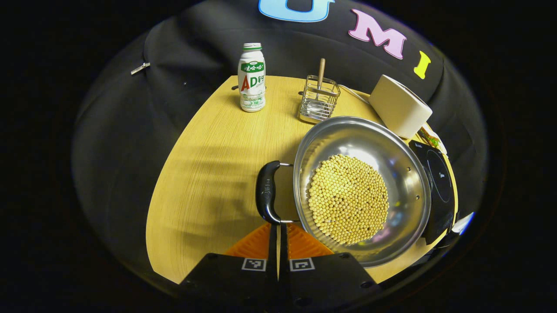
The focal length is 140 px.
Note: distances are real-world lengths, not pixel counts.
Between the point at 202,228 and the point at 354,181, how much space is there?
277 mm

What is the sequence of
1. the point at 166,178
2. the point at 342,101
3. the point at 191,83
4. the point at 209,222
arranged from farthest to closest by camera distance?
the point at 191,83
the point at 342,101
the point at 166,178
the point at 209,222

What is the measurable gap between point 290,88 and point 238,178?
0.40 m

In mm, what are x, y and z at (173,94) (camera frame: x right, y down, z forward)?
(-501, -357, 455)

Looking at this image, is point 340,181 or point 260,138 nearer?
point 340,181

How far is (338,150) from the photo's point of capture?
0.843ft

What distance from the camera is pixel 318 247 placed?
8.6cm

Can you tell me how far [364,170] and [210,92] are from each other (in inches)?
27.97

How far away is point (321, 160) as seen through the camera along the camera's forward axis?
0.25 metres

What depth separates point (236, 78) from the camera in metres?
0.46

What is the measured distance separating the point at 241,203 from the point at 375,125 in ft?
0.96

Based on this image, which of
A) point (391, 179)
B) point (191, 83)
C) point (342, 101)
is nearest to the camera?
point (391, 179)

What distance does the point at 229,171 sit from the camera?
226 millimetres

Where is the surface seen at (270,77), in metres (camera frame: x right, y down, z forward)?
(-0.030, -0.383, 0.478)

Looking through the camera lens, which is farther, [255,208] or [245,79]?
[245,79]

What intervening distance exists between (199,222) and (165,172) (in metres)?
0.13

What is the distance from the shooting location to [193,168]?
219mm

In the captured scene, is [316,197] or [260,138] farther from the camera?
[260,138]

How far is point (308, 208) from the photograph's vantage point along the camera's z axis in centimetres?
19.9

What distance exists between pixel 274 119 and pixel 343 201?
0.806 feet

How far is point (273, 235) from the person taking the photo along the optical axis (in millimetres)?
107

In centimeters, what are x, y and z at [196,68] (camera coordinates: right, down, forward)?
(-37.0, -46.9, 41.1)

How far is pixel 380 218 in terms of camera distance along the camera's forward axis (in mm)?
188
